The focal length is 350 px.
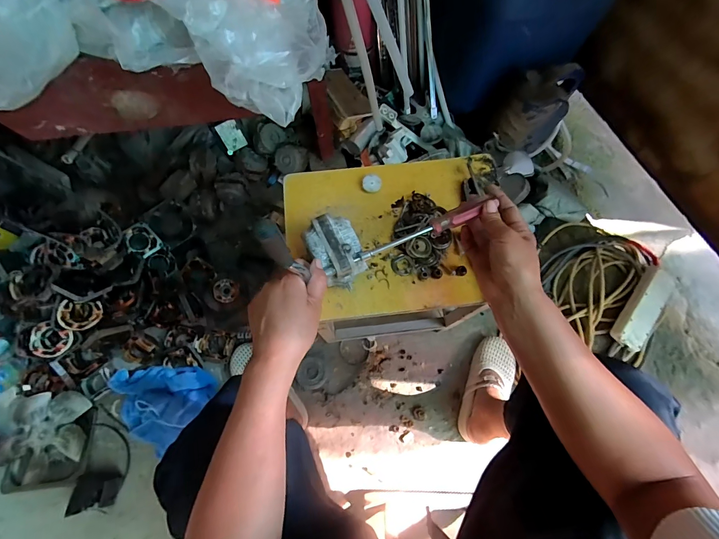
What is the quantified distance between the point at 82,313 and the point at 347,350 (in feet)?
2.016

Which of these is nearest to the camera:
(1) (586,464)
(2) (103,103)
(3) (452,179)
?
(1) (586,464)

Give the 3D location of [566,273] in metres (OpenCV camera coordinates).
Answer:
(0.554, 0.010, 0.930)

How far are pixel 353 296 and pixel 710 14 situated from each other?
878 mm

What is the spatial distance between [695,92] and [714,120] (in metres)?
0.071

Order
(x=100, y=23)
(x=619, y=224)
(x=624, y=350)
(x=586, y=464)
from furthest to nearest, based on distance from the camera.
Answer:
1. (x=619, y=224)
2. (x=624, y=350)
3. (x=586, y=464)
4. (x=100, y=23)

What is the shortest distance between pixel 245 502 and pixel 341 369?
56.3 centimetres

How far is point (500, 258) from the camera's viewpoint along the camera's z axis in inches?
14.55

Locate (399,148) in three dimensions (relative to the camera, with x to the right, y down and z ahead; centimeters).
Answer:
(10.8, -32.9, 94.3)

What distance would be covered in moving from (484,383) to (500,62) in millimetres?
738

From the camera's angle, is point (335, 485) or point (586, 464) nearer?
point (586, 464)

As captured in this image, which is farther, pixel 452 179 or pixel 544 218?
pixel 544 218

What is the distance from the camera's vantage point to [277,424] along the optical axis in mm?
348

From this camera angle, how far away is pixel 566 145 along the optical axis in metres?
1.109

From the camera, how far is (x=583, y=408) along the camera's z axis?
333 millimetres

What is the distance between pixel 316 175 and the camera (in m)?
0.526

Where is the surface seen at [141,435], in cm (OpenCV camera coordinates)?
(-48.6, 37.0, 77.4)

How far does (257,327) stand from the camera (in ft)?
1.236

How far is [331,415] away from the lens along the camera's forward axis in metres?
0.835

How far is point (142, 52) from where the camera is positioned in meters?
0.313

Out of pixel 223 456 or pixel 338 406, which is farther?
pixel 338 406

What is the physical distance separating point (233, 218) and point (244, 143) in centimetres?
24.0

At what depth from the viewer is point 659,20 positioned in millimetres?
741
